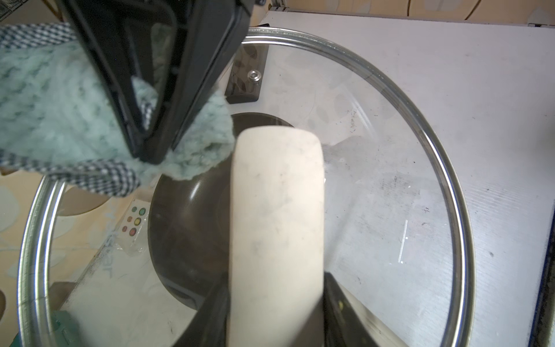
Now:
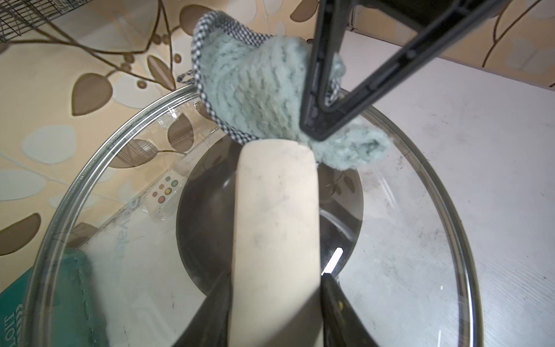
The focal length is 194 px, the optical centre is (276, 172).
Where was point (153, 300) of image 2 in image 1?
[150, 332]
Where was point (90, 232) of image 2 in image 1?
[68, 288]
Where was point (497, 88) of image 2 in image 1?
[421, 32]
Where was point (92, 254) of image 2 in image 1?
[75, 310]
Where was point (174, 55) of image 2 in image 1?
hidden
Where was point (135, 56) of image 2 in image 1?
hidden
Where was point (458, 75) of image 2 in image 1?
[386, 29]
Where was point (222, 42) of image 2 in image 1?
moved
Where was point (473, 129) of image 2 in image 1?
[408, 76]
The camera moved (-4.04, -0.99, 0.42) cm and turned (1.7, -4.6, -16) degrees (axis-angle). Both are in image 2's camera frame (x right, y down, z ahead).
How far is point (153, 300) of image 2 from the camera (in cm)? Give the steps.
Same point in image 1: (150, 332)
Lens distortion: small, but non-square pixels can throw off triangulation
Depth ~ 36.7 cm
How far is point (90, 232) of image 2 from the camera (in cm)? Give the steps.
Same point in image 1: (68, 288)
Lens distortion: small, but non-square pixels can throw off triangulation
Depth ~ 49.2 cm
